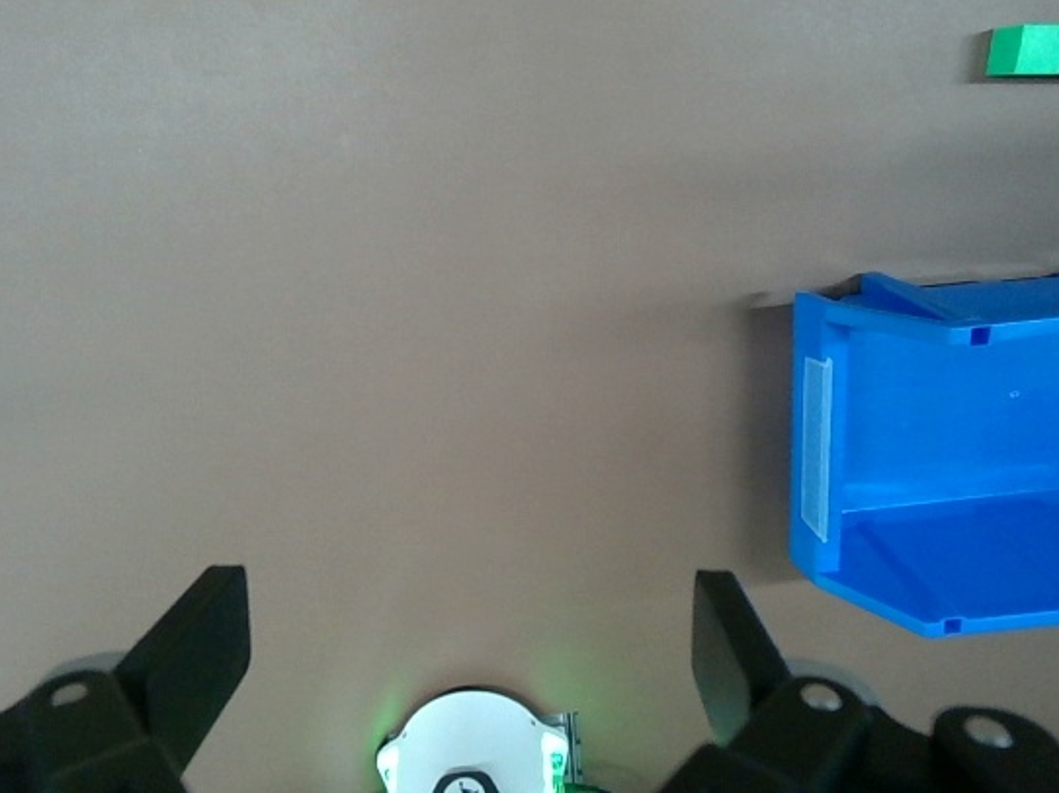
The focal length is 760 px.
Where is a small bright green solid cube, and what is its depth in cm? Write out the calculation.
Pixel: (1024, 49)
Edges: (1028, 24), (1028, 75)
Size in the image = 75 − 24 = 51 px
Real size ≈ 3.6 cm
Depth = focal length × real size / size in the image = 760 × 3.6 / 51 = 53.6 cm
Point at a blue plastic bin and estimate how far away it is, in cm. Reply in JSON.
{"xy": [968, 413], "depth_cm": 66.3}
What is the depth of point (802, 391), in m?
0.614
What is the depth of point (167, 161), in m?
0.587
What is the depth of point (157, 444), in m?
0.654
